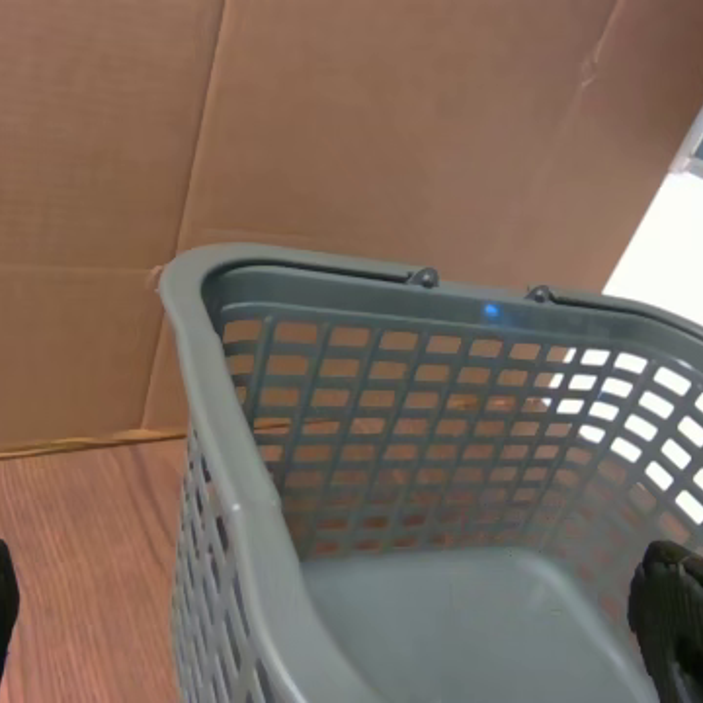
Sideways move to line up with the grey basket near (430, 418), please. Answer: Right: 3.0 in
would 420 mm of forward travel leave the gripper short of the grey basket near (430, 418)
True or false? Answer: False
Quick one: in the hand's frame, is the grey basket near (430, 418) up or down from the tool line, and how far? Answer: Down: 6.6 in
